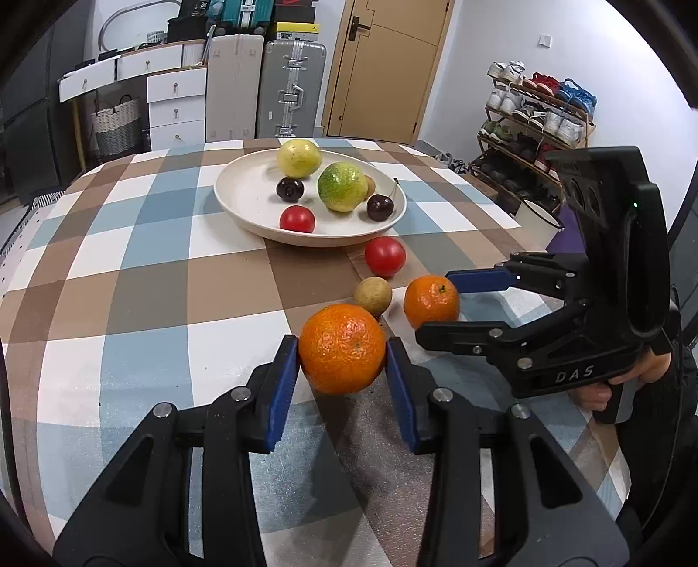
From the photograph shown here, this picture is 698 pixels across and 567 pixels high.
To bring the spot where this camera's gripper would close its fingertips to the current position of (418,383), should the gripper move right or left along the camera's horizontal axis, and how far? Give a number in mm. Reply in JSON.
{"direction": "right", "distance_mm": 27}

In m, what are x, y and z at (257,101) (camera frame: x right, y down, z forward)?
(-0.469, -0.955, 1.217)

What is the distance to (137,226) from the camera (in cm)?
20.5

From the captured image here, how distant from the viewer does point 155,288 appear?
162 mm

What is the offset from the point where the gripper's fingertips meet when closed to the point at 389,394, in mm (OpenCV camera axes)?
(28, 35, 12)

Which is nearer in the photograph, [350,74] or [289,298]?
[289,298]

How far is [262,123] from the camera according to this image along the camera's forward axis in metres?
1.306

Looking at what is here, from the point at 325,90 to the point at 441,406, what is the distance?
7.070 feet

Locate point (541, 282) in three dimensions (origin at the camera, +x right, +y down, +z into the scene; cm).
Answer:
(14.7, 0.7, 15.7)

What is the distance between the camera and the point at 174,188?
26.1 centimetres

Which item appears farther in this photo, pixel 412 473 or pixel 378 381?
pixel 378 381

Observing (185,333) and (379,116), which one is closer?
(185,333)

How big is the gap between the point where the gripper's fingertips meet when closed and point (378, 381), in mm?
40

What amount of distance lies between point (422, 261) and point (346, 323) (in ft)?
0.497

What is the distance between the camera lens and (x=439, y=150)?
6.759 feet

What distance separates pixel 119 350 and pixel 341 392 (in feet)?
0.461

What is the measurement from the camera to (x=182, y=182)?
275 millimetres

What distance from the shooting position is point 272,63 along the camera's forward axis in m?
1.060

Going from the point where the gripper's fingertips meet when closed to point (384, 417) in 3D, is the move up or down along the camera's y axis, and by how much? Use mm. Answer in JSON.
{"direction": "down", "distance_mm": 45}

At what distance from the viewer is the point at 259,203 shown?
25.6 centimetres

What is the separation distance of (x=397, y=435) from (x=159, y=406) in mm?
117

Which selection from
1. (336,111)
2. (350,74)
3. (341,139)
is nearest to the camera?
(341,139)

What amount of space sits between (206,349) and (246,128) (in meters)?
1.530

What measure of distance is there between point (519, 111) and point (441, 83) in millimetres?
1113

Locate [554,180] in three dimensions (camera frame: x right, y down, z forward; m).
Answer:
(1.089, -0.476, 0.992)

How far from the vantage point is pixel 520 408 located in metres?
0.064

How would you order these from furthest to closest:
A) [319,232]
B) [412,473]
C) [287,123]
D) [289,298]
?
[287,123] > [319,232] > [289,298] > [412,473]
